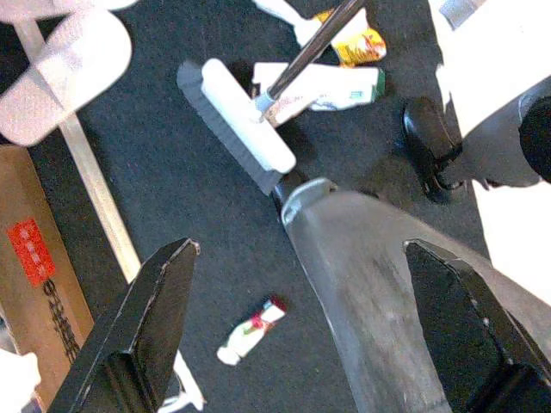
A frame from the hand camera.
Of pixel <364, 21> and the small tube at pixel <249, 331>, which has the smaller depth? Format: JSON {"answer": "pixel <364, 21>"}
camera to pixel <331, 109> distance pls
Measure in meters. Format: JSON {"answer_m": 0.590}
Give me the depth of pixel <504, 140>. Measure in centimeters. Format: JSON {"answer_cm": 37.8}
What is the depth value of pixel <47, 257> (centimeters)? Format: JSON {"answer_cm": 55.0}
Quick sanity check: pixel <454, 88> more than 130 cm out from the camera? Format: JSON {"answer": false}
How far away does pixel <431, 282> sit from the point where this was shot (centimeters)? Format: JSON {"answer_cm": 9.4}
